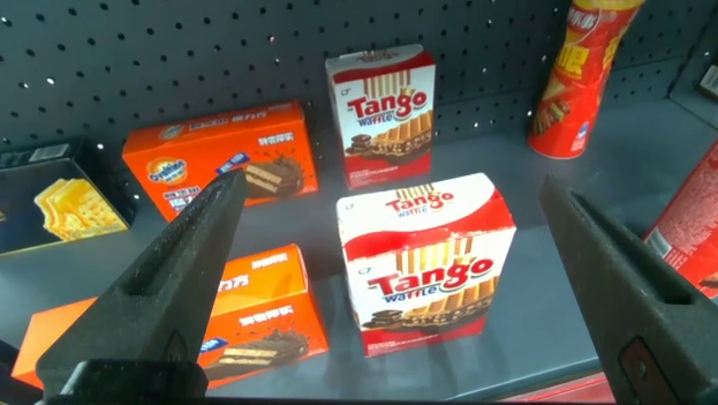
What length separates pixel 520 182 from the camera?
0.428m

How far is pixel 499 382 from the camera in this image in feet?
0.932

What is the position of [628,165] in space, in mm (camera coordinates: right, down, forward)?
(315, -43, 437)

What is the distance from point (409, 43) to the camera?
39.2 centimetres

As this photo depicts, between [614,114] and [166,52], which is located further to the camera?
[614,114]

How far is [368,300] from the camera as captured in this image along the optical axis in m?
0.235

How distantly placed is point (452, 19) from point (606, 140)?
0.842 feet

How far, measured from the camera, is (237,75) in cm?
37.8

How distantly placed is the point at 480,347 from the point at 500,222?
13.9 cm

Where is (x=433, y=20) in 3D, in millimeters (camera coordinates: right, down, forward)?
(76, -182, 381)

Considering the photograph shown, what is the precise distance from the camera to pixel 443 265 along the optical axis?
22.5 centimetres

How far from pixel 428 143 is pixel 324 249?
0.161m

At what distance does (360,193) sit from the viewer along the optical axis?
43.6 centimetres

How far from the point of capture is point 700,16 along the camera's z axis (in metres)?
0.459

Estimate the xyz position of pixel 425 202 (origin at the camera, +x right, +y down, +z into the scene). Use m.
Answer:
(0.040, 0.000, 0.227)

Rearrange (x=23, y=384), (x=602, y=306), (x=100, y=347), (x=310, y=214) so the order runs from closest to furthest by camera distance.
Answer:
(x=100, y=347) < (x=602, y=306) < (x=23, y=384) < (x=310, y=214)

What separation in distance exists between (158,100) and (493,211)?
0.335 meters

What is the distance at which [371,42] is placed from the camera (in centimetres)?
38.4

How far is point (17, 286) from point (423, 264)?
1.385ft

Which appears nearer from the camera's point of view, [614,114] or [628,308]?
[628,308]

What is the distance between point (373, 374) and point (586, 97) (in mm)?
338

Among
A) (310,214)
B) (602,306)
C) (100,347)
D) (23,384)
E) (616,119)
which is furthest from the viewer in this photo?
(616,119)
